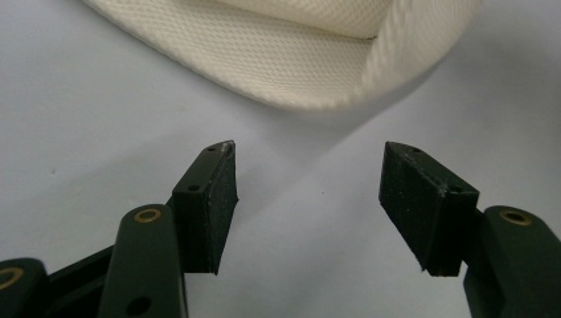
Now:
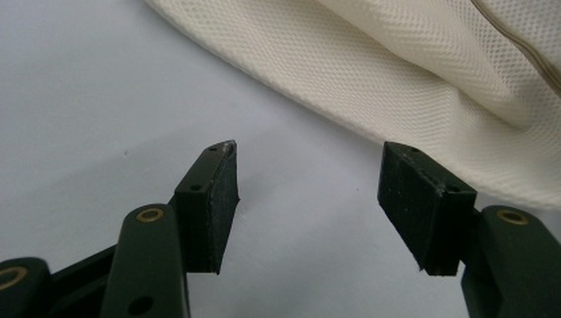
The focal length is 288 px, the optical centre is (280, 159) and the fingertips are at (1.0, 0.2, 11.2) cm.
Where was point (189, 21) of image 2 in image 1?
[128, 16]
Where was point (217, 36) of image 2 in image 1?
[160, 31]
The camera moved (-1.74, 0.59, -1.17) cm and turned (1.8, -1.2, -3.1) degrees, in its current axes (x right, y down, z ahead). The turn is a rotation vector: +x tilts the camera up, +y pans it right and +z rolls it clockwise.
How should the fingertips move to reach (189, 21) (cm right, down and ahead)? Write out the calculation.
Match in image 1: (128, 16)
Lens distortion: small
With the camera's turn undone = (128, 16) rotated by (-1.8, 1.2, 3.1) degrees = (145, 21)
Parallax in x = 145 - 189 = -44 px
Pixels from centre = 145 - 280 = -135 px
Depth = (focal length * move right - pixels from centre * move ahead) / parallax = (288 * (-1.74) - (-135) * (-1.17)) / (-44) = (-501.12 - 157.95) / (-44) = -659.07 / (-44) = 15.0 cm
Right of the camera = (x - centre x) * depth / focal length = (189 - 280) * 15.0 / 288 = -4.7 cm
Down from the camera = (y - centre y) * depth / focal length = (21 - 159) * 15.0 / 288 = -7.2 cm
Offset = (right, down, depth) - fingertips = (-4.7, -7.2, 15.0) - (1.0, 0.2, 11.2) = (-5.7, -7.4, 3.8) cm
Is that point where the fingertips would close? no
